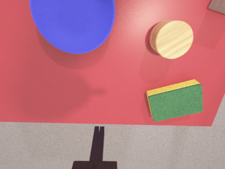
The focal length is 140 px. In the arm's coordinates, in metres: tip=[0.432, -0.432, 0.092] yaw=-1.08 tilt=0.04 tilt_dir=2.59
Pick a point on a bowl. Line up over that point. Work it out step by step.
Bowl: pixel (74, 22)
Going straight down, the gripper lands at: (108, 70)
Gap right in the image: about -0.066 m
Gap up in the image: about 0.093 m
Image right, in the arm's axes = (cos(yaw), sin(yaw)) = (cos(-1.08), sin(-1.08)) = (0.471, -0.882)
Image up, in the arm's axes = (-sin(yaw), cos(yaw)) = (0.882, 0.471)
Move = gap right * image right + gap up * image up = -0.066 * (0.471, -0.882) + 0.093 * (0.882, 0.471) = (0.051, 0.102) m
New position = tip + move = (0.432, -0.432) + (0.051, 0.102) = (0.483, -0.330) m
Length of the move = sqrt(0.051^2 + 0.102^2) = 0.114 m
Already lined up (within 0.02 m)? 0.114 >= 0.02, so no
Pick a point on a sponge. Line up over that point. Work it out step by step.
Sponge: pixel (175, 100)
Going straight down, the gripper lands at: (108, 70)
Gap right in the image: about 0.146 m
Gap up in the image: about -0.052 m
Image right, in the arm's axes = (cos(yaw), sin(yaw)) = (cos(-1.08), sin(-1.08)) = (0.471, -0.882)
Image up, in the arm's axes = (-sin(yaw), cos(yaw)) = (0.882, 0.471)
Move = gap right * image right + gap up * image up = 0.146 * (0.471, -0.882) + (-0.052) * (0.882, 0.471) = (0.023, -0.153) m
New position = tip + move = (0.432, -0.432) + (0.023, -0.153) = (0.455, -0.585) m
Length of the move = sqrt(0.023^2 + (-0.153)^2) = 0.155 m
Already lined up (within 0.02 m)? 0.155 >= 0.02, so no
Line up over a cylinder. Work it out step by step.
Cylinder: pixel (171, 38)
Going straight down, the gripper lands at: (108, 70)
Gap right in the image: about 0.104 m
Gap up in the image: about 0.075 m
Image right, in the arm's axes = (cos(yaw), sin(yaw)) = (cos(-1.08), sin(-1.08)) = (0.471, -0.882)
Image up, in the arm's axes = (-sin(yaw), cos(yaw)) = (0.882, 0.471)
Move = gap right * image right + gap up * image up = 0.104 * (0.471, -0.882) + 0.075 * (0.882, 0.471) = (0.115, -0.056) m
New position = tip + move = (0.432, -0.432) + (0.115, -0.056) = (0.547, -0.488) m
Length of the move = sqrt(0.115^2 + (-0.056)^2) = 0.128 m
Already lined up (within 0.02 m)? 0.128 >= 0.02, so no
